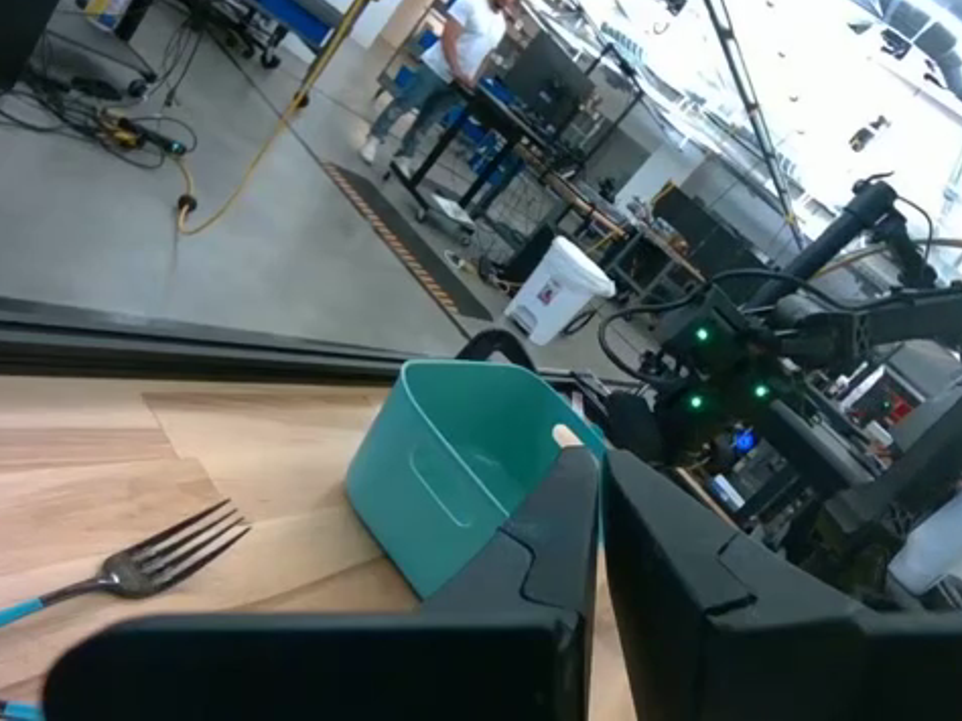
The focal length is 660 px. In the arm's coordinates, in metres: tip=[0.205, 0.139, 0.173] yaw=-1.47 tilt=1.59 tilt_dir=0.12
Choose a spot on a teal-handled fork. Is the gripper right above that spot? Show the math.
Teal-handled fork: at (108, 575)
Spot straight below the gripper: below the picture
Error right in the picture ≈ -0.069 m
Error up in the picture ≈ 0.104 m
Picture right, in the arm's axes = (cos(yaw), sin(yaw)) = (cos(-1.47), sin(-1.47)) = (0.101, -0.995)
Picture up, in the arm's axes = (-sin(yaw), cos(yaw)) = (0.995, 0.101)
Move = error right · picture right + error up · picture up = -0.069 · (0.101, -0.995) + 0.104 · (0.995, 0.101) = (0.097, 0.079) m
New position = tip + move = (0.205, 0.139) + (0.097, 0.079) = (0.302, 0.218) m
Distance to move = √(0.097² + 0.079²) = 0.125 m
Lined up (within 0.02 m)? 0.125 ≥ 0.02, so no
